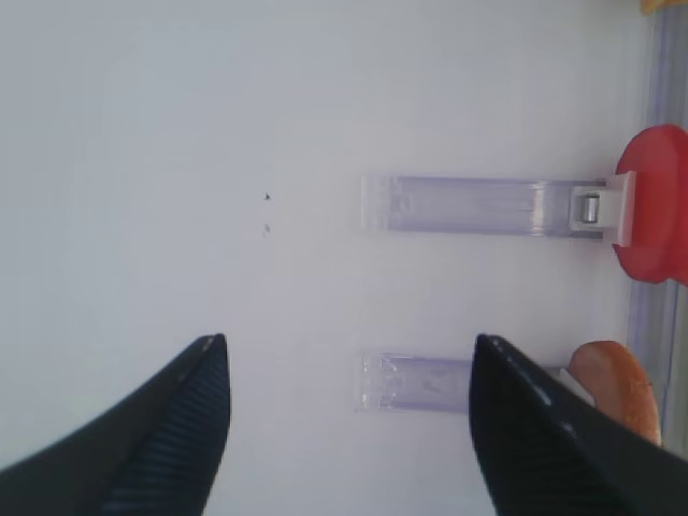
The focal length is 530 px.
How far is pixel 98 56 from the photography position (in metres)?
0.34

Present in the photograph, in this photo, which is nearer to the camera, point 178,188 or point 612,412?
point 612,412

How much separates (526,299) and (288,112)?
190 mm

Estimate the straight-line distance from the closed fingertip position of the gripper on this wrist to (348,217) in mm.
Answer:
220

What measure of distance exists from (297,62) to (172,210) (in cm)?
12.5

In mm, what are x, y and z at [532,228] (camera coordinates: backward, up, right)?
(-326, 4, 116)

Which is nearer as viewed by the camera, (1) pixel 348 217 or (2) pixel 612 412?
(2) pixel 612 412

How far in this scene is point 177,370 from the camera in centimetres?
9.8

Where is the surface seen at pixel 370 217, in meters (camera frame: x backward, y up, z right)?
(-0.336, 0.011, 0.016)

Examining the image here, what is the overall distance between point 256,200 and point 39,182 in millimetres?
148

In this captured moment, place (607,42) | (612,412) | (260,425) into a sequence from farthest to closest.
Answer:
(260,425), (607,42), (612,412)

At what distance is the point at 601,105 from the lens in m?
0.32

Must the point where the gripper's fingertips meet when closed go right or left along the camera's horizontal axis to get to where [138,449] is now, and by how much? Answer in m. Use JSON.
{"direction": "left", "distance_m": 0.030}

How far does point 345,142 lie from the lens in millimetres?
334

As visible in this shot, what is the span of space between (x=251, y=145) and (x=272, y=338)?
0.13 m

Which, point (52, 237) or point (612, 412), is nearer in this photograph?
point (612, 412)

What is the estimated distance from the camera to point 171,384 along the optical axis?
9.2 cm

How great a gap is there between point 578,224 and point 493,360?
0.24m

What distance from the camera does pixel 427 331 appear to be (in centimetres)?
33.7

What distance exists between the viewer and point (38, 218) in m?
0.36

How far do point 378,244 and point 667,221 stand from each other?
157 millimetres

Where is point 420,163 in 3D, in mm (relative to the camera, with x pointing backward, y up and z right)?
(-330, 44, 47)

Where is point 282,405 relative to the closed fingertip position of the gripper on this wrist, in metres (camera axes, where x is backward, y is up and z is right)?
(-0.230, -0.086, -0.043)

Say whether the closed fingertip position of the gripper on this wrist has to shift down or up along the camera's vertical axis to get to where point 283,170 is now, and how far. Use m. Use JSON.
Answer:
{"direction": "up", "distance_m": 0.069}

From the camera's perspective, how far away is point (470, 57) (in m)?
0.32

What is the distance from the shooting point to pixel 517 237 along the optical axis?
1.076 ft

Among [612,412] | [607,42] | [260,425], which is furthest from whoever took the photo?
[260,425]
